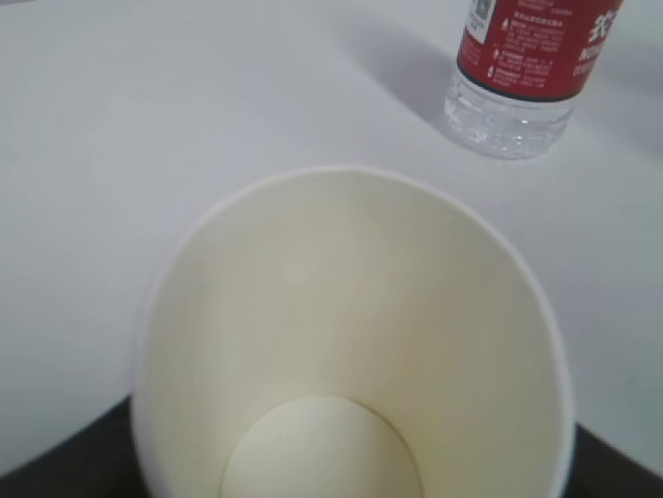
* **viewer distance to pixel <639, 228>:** 21 cm
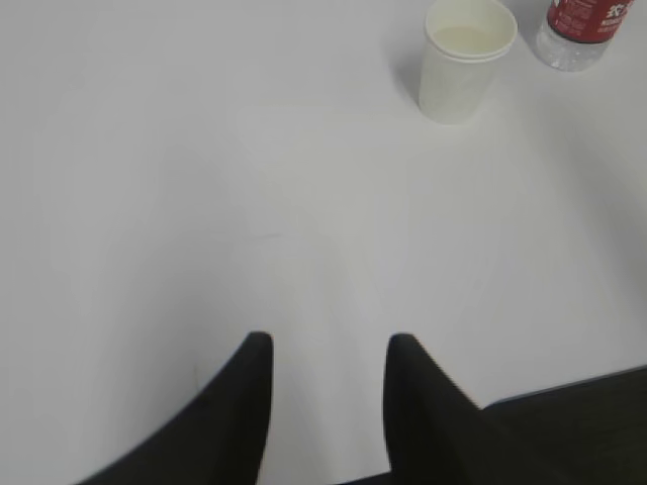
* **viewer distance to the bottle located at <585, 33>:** 43 cm
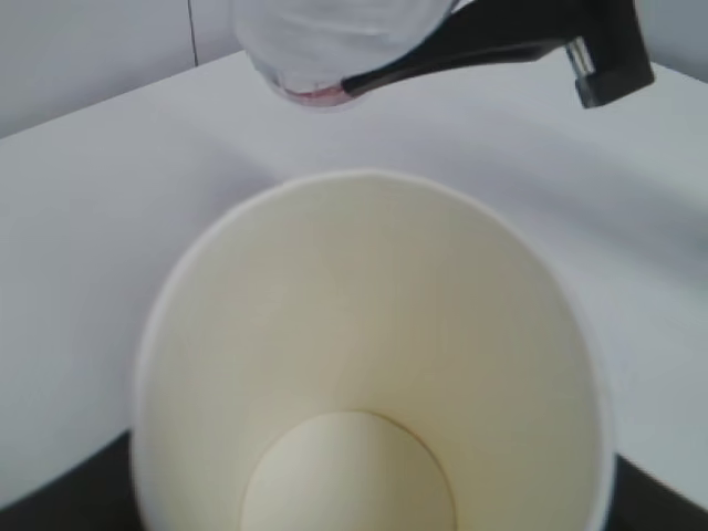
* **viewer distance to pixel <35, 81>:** 41 cm
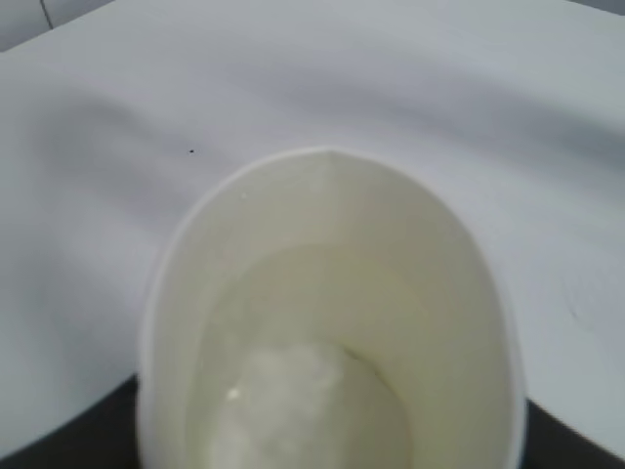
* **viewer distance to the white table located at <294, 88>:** 42 cm
